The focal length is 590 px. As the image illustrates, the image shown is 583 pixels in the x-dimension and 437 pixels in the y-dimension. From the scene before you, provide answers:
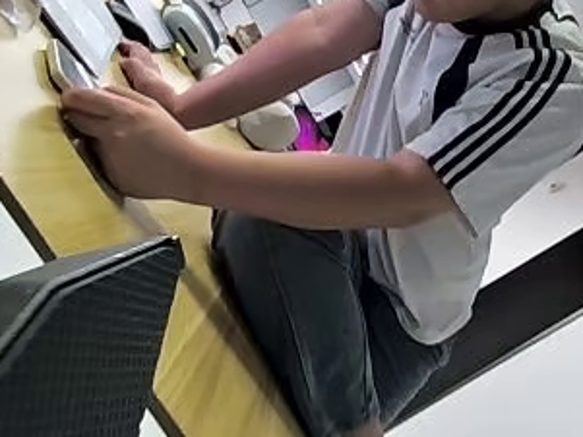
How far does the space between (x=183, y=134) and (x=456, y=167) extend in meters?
0.32

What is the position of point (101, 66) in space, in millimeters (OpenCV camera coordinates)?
(-243, -200, 833)

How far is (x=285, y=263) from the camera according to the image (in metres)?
0.75

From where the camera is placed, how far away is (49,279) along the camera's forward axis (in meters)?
0.08

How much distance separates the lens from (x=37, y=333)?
0.239ft

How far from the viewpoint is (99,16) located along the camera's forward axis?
973 millimetres

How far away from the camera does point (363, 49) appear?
957mm

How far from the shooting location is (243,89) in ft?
3.14

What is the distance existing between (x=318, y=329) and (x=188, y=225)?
0.699 ft

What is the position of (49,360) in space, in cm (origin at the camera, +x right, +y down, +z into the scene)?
(-2.7, 1.7, 7.5)

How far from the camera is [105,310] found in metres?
0.09

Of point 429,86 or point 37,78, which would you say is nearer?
point 37,78

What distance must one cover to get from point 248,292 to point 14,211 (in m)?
0.35

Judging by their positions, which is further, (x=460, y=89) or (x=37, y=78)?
(x=460, y=89)

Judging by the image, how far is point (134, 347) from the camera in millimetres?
96

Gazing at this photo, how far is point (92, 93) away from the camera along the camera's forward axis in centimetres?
62.6

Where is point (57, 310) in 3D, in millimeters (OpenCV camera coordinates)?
(-27, 11, 76)

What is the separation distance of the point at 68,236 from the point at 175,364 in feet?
0.45

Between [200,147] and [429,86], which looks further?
[429,86]

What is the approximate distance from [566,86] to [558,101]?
0.03m

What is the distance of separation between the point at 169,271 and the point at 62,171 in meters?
0.48
